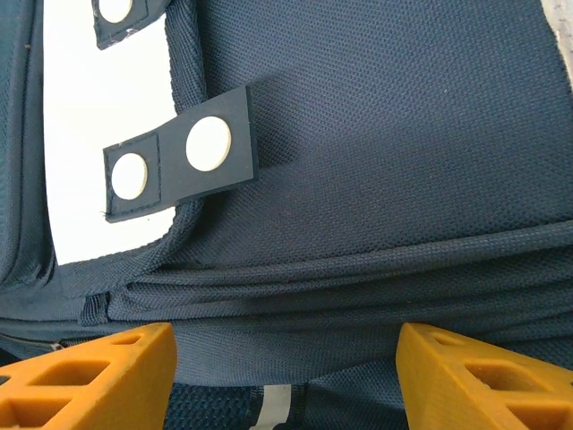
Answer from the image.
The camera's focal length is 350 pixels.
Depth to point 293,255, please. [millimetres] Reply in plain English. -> Point 293,255 sits about 92 millimetres away.
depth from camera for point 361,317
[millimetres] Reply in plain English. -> Close to 92 millimetres.
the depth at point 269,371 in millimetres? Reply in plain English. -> I'd say 105 millimetres.
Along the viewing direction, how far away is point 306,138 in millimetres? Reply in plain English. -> That's 91 millimetres.
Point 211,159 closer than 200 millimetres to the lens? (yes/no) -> yes
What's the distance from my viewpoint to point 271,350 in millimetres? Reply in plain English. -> It's about 105 millimetres away.
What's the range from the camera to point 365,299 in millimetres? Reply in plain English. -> Approximately 90 millimetres.
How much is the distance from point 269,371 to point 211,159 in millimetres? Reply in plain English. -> 64 millimetres
